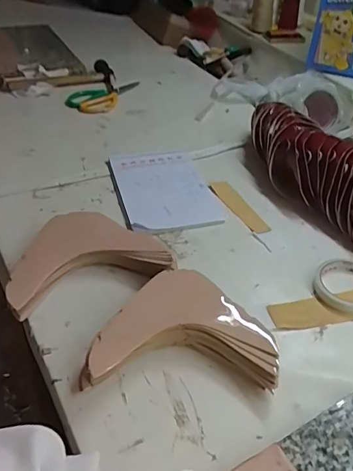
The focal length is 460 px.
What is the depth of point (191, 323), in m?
0.501
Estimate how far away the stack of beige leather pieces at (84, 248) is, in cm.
59.2
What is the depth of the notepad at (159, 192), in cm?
75.3
